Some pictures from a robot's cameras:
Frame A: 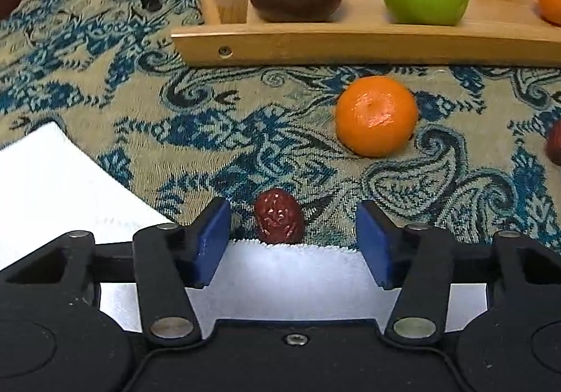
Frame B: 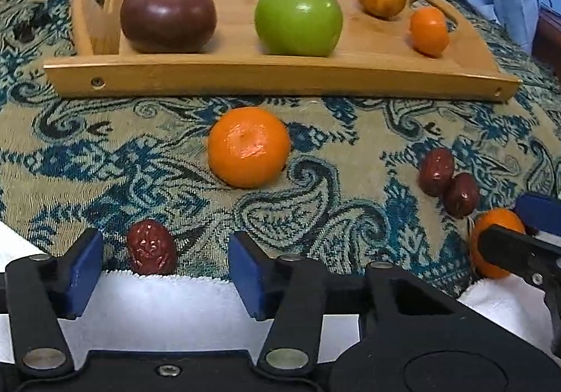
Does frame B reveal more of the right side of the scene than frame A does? Yes.
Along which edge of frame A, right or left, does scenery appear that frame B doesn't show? Left.
